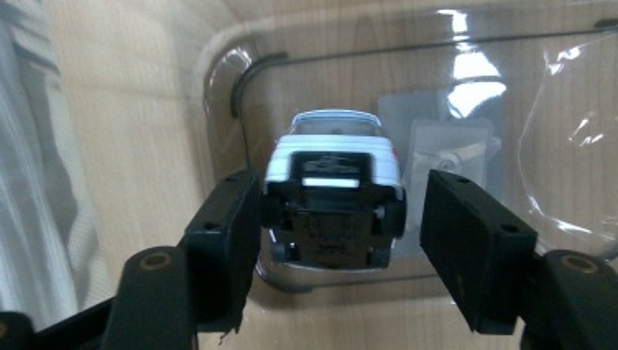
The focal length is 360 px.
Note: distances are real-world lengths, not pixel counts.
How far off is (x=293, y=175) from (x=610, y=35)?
14.6cm

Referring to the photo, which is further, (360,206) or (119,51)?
(119,51)

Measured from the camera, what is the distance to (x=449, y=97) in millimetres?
146

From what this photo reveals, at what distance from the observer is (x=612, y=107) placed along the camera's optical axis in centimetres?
14.9

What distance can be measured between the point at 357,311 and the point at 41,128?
16.0 centimetres

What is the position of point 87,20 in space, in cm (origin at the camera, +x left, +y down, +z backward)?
(8.7, -6.1, -14.0)

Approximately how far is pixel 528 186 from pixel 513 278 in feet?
0.327

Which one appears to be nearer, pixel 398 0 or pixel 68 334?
pixel 68 334

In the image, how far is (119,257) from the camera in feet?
0.526

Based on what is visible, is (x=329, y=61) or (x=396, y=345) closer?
(x=329, y=61)

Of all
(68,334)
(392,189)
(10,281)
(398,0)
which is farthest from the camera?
(10,281)

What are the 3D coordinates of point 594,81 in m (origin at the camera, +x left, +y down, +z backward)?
(-0.117, -0.038, -0.146)

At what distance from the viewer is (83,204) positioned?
15.5 centimetres

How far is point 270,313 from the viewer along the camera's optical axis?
0.166 m

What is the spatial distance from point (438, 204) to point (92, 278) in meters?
0.155

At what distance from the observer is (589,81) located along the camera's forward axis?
0.480ft

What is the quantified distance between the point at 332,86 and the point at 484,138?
6.7 centimetres

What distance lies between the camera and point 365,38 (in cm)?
14.2

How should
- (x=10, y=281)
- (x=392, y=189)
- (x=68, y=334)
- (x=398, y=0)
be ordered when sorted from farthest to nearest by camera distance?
(x=10, y=281) > (x=398, y=0) > (x=392, y=189) > (x=68, y=334)

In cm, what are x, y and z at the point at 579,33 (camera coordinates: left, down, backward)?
(-10.7, -5.6, -14.2)

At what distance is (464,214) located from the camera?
0.268 ft

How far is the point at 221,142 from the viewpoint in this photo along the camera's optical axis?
5.93 inches

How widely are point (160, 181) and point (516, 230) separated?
0.134 metres
